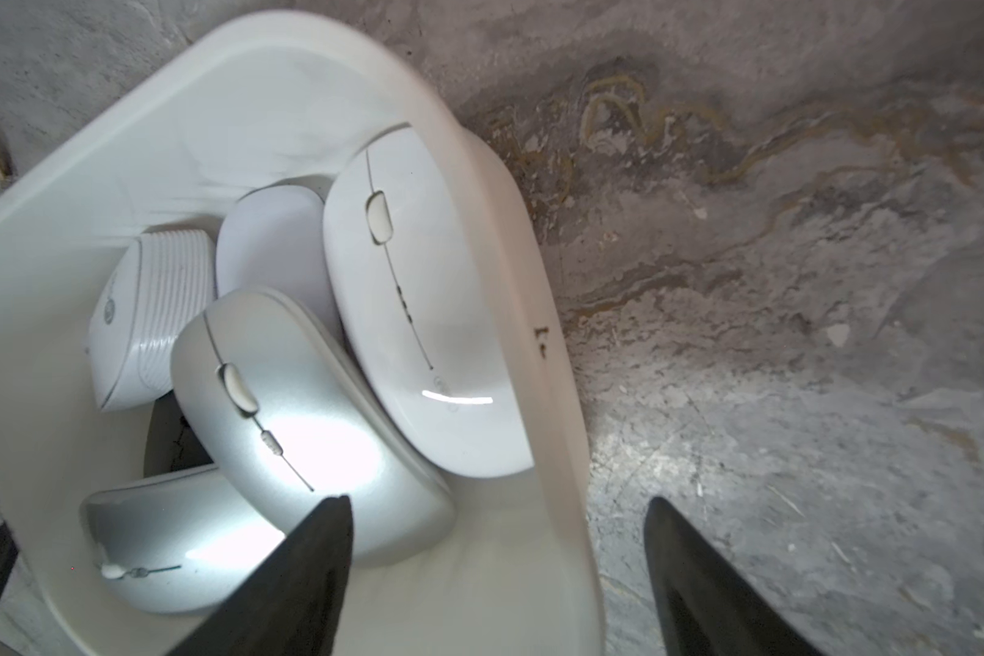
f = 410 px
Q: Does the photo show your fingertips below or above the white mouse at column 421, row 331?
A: below
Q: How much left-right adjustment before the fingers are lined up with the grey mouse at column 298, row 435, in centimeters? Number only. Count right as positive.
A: -6
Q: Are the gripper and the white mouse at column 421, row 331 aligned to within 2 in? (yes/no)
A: yes
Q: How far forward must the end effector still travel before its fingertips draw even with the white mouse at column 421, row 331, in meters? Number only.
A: 0.04
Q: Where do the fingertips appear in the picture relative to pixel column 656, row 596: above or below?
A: above
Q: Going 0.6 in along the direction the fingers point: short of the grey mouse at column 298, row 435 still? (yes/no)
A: yes
